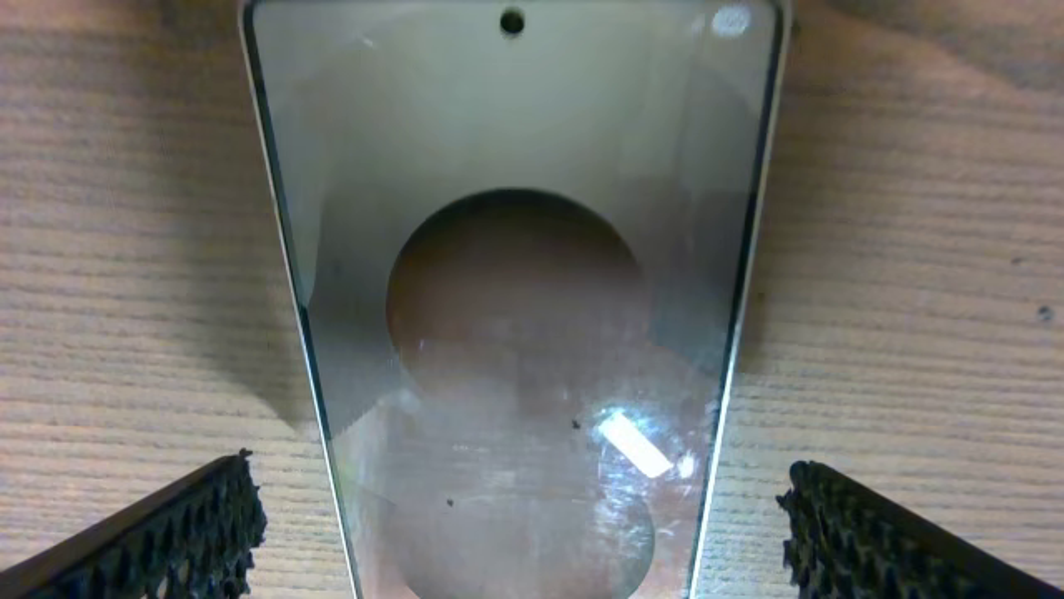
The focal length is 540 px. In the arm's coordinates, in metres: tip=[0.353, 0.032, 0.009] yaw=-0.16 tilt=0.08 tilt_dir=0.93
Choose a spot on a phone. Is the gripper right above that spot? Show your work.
Phone: at (516, 143)
Spot straight below the gripper: (527, 431)
Offset right in the image ≈ -0.002 m
Offset up in the image ≈ 0.057 m
Image right, in the arm's axes = (cos(yaw), sin(yaw)) = (cos(-0.16), sin(-0.16)) = (0.987, -0.159)
Image up, in the arm's axes = (-sin(yaw), cos(yaw)) = (0.159, 0.987)
Move = offset right * image right + offset up * image up = -0.002 * (0.987, -0.159) + 0.057 * (0.159, 0.987) = (0.007, 0.057) m
New position = tip + move = (0.353, 0.032) + (0.007, 0.057) = (0.360, 0.089) m
Distance to move = sqrt(0.007^2 + 0.057^2) = 0.057 m
Lined up (within 0.02 m)? 0.057 >= 0.02, so no
